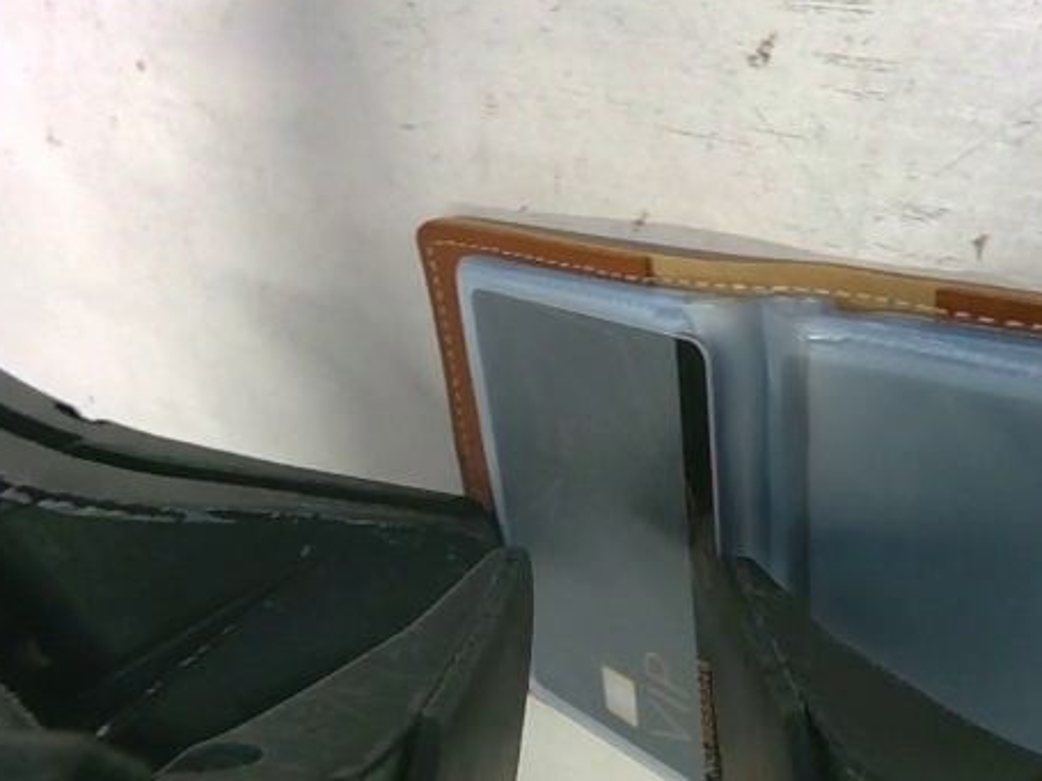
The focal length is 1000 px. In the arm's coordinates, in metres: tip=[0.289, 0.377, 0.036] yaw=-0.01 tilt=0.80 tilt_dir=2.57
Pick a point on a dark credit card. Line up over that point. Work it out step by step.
Dark credit card: pixel (580, 452)
Where the gripper would land: (680, 531)
Gap right in the image ≈ -0.022 m
Gap up in the image ≈ 0.006 m
Image right, in the arm's axes = (cos(yaw), sin(yaw)) = (cos(-0.01), sin(-0.01)) = (1.000, -0.010)
Image up, in the arm's axes = (-sin(yaw), cos(yaw)) = (0.010, 1.000)
Move = gap right · image right + gap up · image up = -0.022 · (1.000, -0.010) + 0.006 · (0.010, 1.000) = (-0.022, 0.006) m
New position = tip + move = (0.289, 0.377) + (-0.022, 0.006) = (0.267, 0.383) m
Length of the move = √((-0.022)² + 0.006²) = 0.023 m
Lined up before the move (within 0.02 m)? 0.023 ≥ 0.02, so no
